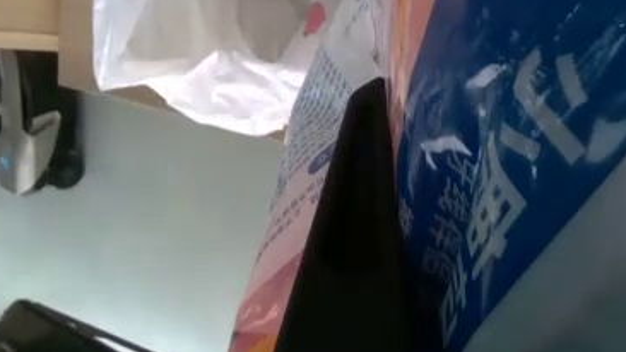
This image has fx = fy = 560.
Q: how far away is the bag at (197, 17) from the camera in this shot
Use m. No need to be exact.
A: 0.5 meters
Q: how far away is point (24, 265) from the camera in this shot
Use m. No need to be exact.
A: 2.6 meters
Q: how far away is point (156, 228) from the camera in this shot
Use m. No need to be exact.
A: 2.0 meters
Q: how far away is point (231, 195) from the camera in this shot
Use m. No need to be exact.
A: 1.8 meters
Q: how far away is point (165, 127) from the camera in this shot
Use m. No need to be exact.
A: 1.9 meters
